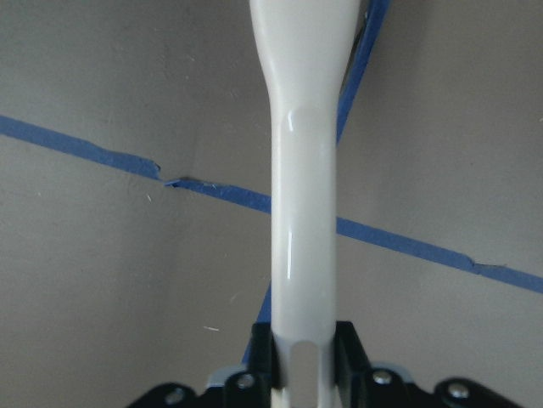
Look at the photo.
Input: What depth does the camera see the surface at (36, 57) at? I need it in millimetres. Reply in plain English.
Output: 195 mm from the camera.
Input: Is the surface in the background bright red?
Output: No, the surface in the background is grey.
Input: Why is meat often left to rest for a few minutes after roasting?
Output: Resting helps the meat keep more of its juices when it is cut.
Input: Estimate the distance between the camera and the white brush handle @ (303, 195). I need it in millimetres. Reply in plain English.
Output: About 138 mm from the camera.
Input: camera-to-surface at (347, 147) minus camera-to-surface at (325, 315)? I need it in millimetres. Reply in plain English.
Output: The surface at (347, 147) is farther by 66 mm.
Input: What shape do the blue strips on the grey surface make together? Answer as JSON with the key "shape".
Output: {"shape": "cross"}
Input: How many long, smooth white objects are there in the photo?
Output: There is one long, smooth white object.
